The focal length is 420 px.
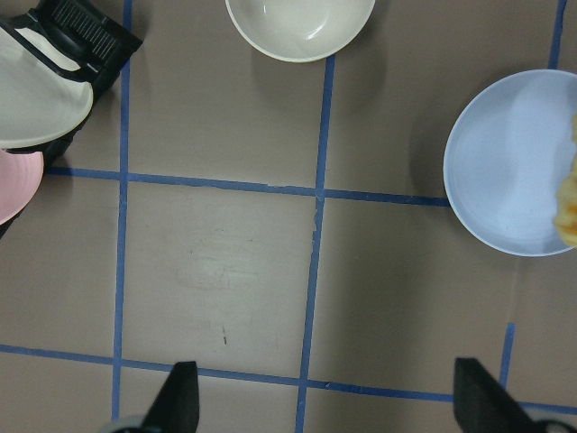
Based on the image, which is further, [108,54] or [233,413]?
[233,413]

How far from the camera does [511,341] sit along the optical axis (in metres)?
0.499

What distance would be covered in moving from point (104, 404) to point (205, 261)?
0.238 m

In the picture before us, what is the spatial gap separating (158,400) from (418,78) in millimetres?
446

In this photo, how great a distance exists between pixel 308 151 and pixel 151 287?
257 millimetres

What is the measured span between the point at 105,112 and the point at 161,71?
0.275 feet

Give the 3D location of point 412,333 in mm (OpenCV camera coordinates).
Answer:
(145, 143, 505)

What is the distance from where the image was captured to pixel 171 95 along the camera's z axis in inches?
19.29

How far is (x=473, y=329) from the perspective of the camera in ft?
1.640

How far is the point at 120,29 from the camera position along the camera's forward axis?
46.4cm

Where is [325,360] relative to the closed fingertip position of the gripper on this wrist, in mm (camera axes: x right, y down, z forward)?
(28, 121, 356)

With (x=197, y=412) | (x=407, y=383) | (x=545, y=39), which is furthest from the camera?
(x=407, y=383)

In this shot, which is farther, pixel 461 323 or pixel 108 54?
pixel 461 323

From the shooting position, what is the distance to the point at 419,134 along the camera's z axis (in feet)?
1.565

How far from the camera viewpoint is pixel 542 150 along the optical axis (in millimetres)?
468

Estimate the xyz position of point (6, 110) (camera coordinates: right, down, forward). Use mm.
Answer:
(-297, -110, 432)

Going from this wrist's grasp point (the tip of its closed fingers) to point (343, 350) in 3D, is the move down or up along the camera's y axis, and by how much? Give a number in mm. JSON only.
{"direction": "down", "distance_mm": 107}

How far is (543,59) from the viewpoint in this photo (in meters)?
0.459

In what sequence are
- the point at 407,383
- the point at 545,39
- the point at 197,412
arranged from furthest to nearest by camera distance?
the point at 407,383, the point at 545,39, the point at 197,412

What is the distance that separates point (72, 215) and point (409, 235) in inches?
16.21

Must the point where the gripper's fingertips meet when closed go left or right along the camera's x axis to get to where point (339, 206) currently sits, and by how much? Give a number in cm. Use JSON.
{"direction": "right", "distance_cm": 4.4}

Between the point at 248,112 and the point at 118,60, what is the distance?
15.9 cm

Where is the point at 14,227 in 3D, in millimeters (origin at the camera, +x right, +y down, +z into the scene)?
(-349, 15, 523)

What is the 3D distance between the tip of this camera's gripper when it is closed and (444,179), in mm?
346

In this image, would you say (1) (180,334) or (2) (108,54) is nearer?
(2) (108,54)

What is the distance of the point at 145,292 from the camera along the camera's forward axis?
522mm

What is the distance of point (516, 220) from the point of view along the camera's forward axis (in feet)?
1.567
